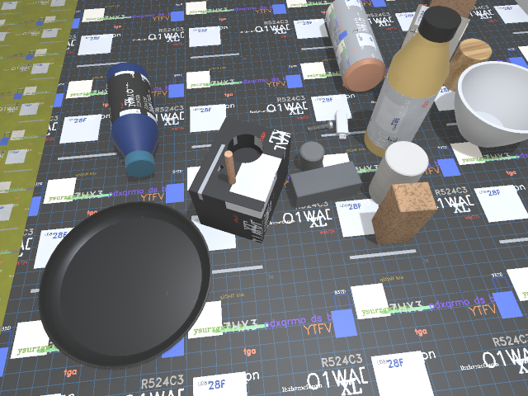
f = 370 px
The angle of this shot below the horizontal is 61°.
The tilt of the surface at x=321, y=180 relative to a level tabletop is 0°.
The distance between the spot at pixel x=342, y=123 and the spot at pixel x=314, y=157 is 3 inches.
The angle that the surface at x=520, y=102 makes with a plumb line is 25°.
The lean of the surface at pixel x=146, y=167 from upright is 0°.
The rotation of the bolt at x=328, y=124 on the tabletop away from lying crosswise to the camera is 13°.
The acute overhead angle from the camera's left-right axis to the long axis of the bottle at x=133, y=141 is 74°.
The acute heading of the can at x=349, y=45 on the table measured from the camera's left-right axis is 85°.
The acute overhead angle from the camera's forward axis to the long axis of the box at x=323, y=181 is 76°.
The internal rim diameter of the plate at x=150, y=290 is 6 inches.
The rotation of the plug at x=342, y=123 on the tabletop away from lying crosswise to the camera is 87°.
